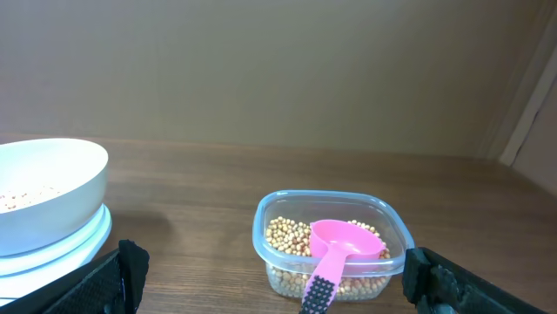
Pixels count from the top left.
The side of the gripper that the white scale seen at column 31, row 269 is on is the left.
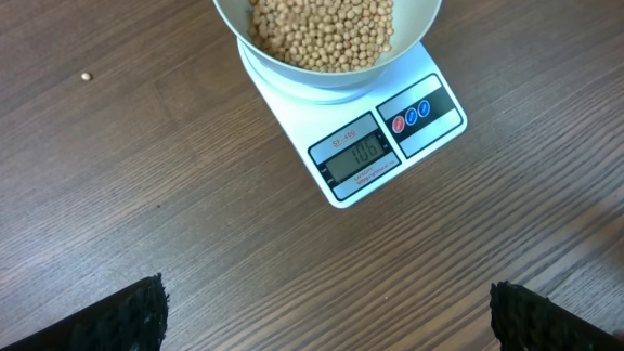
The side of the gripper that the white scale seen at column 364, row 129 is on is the right.
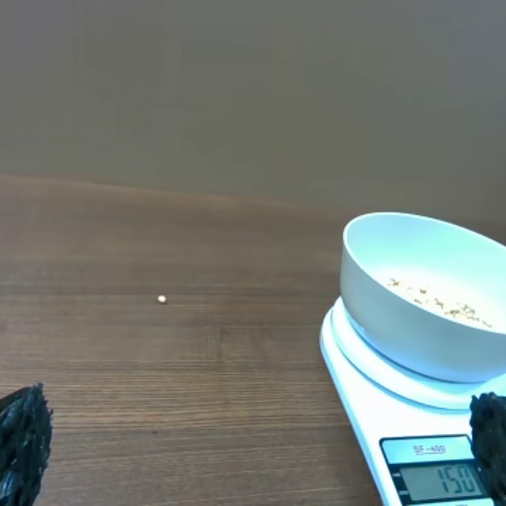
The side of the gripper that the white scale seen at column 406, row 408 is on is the right.
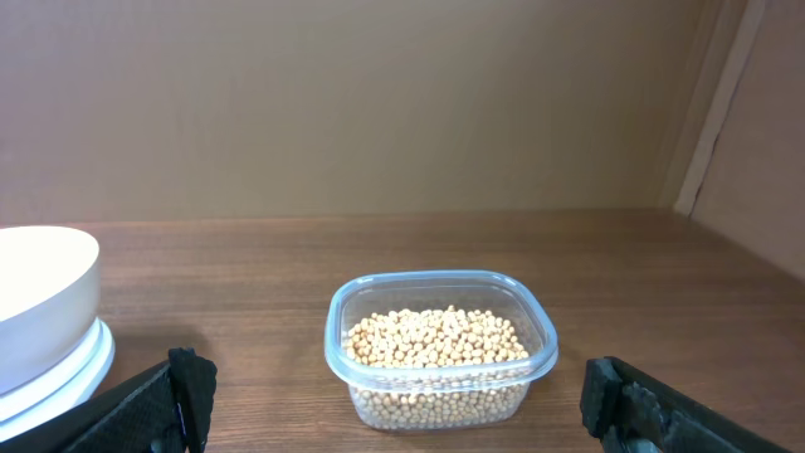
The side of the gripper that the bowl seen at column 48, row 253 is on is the left.
